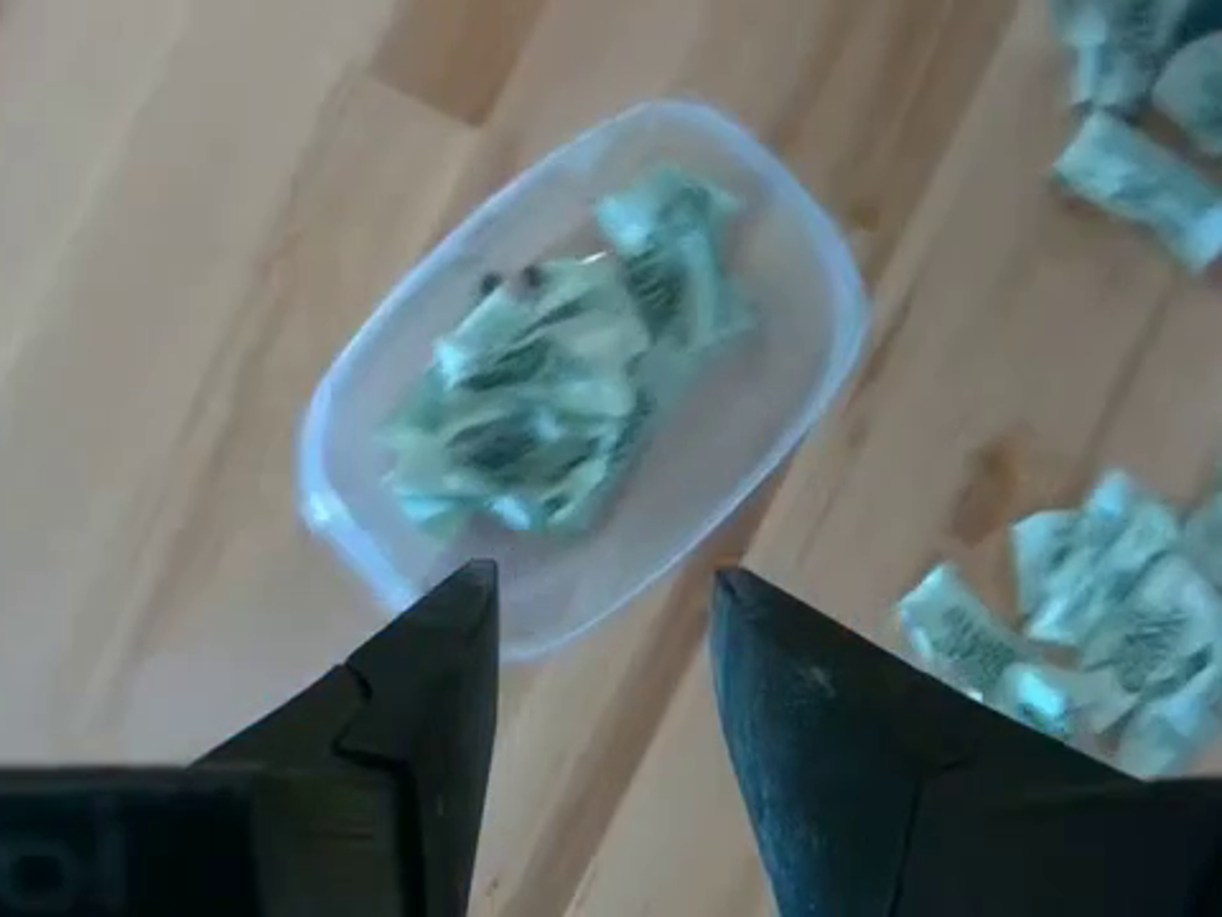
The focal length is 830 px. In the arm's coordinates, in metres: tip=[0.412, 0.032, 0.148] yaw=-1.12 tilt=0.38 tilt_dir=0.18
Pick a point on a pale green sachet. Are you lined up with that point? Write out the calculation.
Pale green sachet: pixel (1121, 169)
Going straight down, the gripper lands at: (526, 539)
Offset right in the picture ≈ 0.190 m
Offset up in the picture ≈ 0.117 m
Picture right, in the arm's axes = (cos(yaw), sin(yaw)) = (cos(-1.12), sin(-1.12)) = (0.436, -0.900)
Picture up, in the arm's axes = (-sin(yaw), cos(yaw)) = (0.900, 0.436)
Move = offset right · picture right + offset up · picture up = 0.190 · (0.436, -0.900) + 0.117 · (0.900, 0.436) = (0.188, -0.120) m
Target = tip + move = (0.412, 0.032) + (0.188, -0.120) = (0.600, -0.088) m
Distance to move = √(0.188² + (-0.120)²) = 0.223 m
Lined up (within 0.02 m)? 0.223 ≥ 0.02, so no
